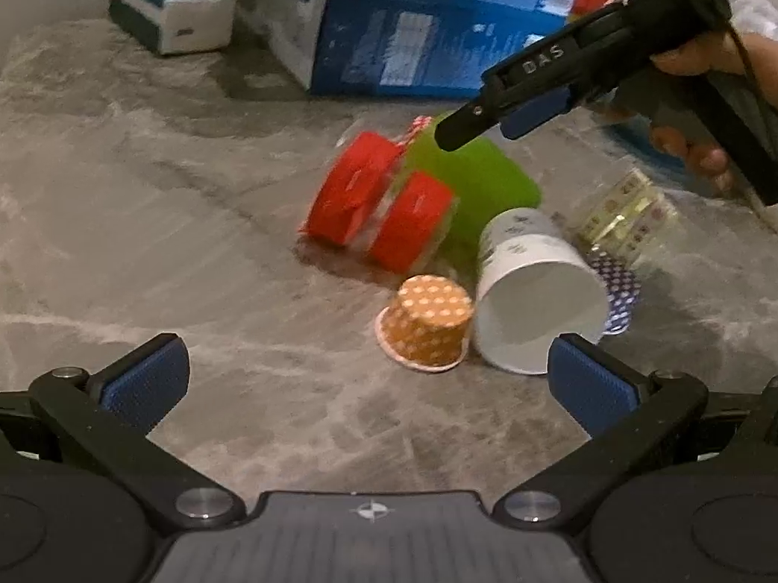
Dragging the white paper cup at (538, 289) to the left in the image: away from the centre or toward the centre?
A) toward the centre B) away from the centre
=> A)
Would the horizontal pixel coordinate of the centre be larger than that of the white paper cup at (538, 289)?
A) no B) yes
=> A)
